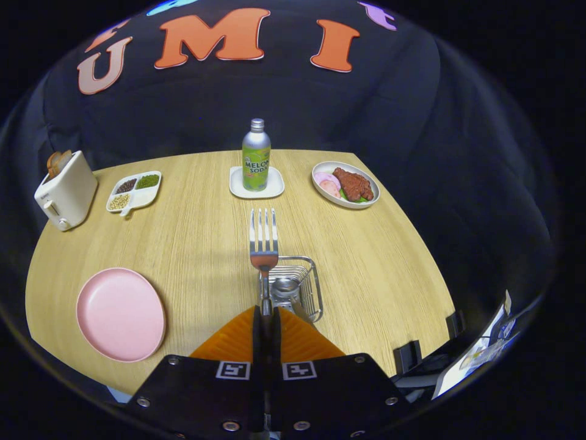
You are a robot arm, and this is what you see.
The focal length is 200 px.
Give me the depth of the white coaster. 19.6 in
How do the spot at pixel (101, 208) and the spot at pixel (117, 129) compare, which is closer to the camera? the spot at pixel (101, 208)
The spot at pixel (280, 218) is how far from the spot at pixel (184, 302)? 10.9 in
